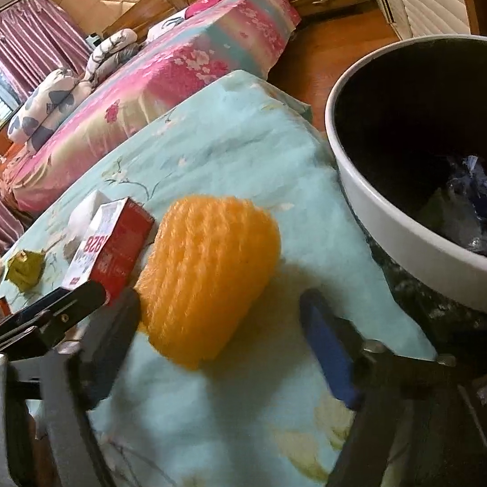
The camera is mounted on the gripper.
### Can the hand, opened 0.9 in, get around the yellow sponge @ (x=216, y=248)? Answer yes or no.
no

### How long is the yellow sponge @ (x=216, y=248) from one end to the other? Roughly is fine.
3 in

### Looking at this photo, what's the depth of the bedspread @ (x=244, y=33)? Roughly is fine.
39 in

